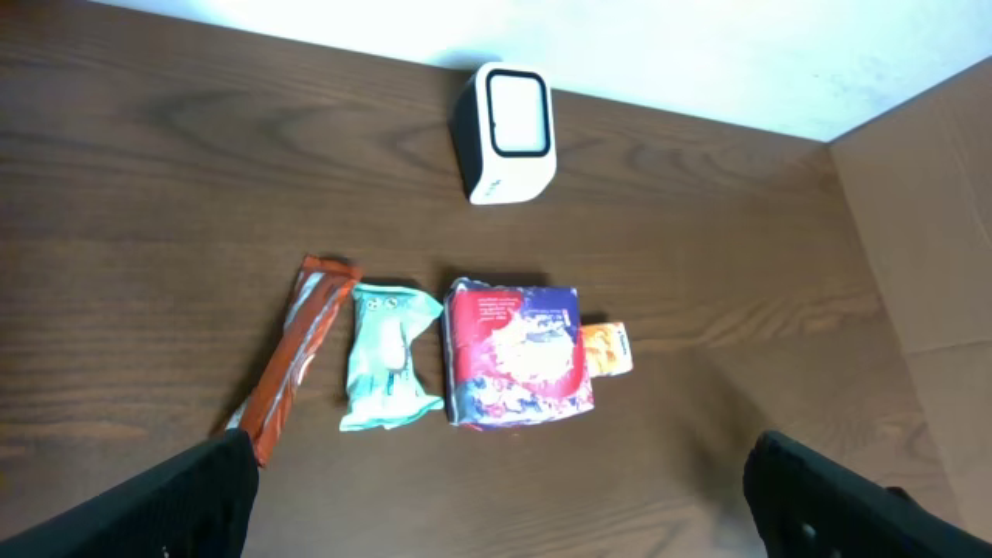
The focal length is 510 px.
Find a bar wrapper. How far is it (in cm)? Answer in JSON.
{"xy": [518, 377], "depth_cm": 43.0}
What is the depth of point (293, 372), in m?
0.379
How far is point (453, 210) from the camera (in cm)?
51.9
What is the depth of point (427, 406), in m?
0.410
